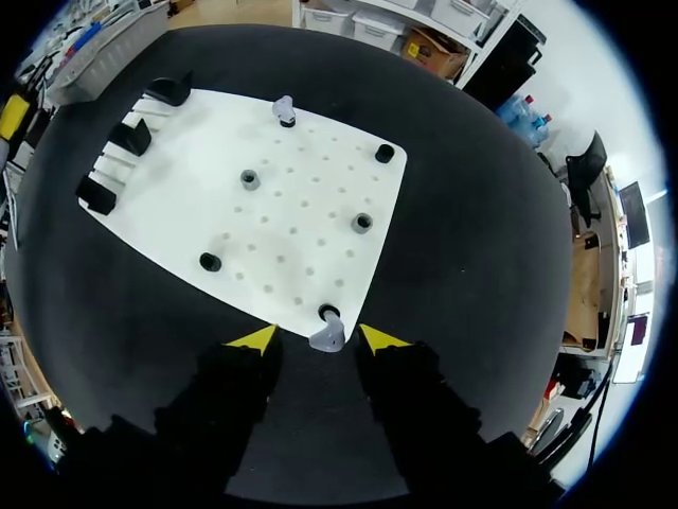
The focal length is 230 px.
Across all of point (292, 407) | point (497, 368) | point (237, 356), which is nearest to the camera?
point (237, 356)

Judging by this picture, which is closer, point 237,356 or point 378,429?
point 237,356

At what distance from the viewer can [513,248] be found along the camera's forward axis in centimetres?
17.3

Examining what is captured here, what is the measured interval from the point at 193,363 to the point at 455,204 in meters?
0.244

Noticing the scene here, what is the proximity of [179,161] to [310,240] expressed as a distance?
125 millimetres

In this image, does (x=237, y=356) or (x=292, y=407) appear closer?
(x=237, y=356)

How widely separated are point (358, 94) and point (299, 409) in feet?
0.896

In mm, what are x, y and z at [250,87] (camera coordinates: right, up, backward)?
(-74, 157, -170)

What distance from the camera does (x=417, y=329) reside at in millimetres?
147

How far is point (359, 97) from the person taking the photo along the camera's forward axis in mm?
179

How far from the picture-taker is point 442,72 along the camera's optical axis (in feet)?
3.105

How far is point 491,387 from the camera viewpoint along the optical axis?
145mm

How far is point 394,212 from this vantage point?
0.160 meters

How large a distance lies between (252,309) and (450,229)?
0.530 feet

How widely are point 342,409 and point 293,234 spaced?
5.13 inches

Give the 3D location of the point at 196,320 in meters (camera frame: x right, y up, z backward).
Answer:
(-0.089, -0.050, -0.130)

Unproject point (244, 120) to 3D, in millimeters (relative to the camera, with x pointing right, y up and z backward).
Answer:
(-67, 104, -154)

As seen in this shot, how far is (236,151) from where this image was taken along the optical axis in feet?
0.488

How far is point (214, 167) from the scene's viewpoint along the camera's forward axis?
14.5 cm

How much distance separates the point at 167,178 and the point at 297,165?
10.5cm

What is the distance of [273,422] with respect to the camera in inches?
4.85

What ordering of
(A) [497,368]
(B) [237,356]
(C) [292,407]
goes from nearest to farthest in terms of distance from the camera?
(B) [237,356]
(C) [292,407]
(A) [497,368]

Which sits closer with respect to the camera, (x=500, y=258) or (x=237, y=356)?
(x=237, y=356)
